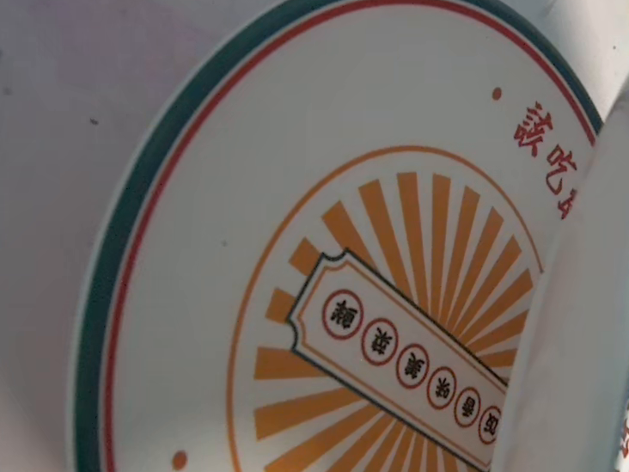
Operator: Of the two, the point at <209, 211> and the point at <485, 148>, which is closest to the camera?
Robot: The point at <209, 211>.
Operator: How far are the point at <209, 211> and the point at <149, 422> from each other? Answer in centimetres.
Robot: About 3.5 centimeters.
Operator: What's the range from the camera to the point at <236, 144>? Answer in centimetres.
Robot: About 11.6 centimeters.
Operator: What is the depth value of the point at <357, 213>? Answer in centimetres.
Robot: About 13.1 centimeters.
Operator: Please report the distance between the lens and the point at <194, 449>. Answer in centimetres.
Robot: About 11.0 centimeters.
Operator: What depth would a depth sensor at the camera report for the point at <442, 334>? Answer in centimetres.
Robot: About 14.6 centimeters.
